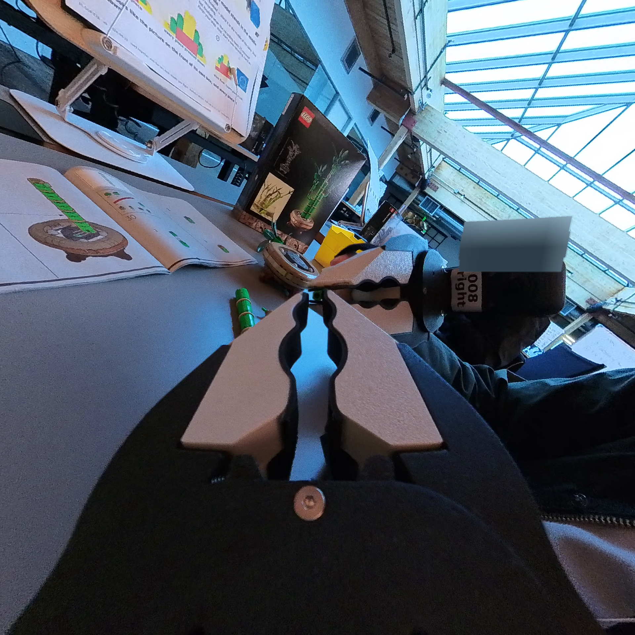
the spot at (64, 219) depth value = 10.0 inches
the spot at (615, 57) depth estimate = 159.7 inches
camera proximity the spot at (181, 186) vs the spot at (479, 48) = the spot at (181, 186)
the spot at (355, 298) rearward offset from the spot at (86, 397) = 2.9 inches
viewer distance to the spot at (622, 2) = 136.5 inches
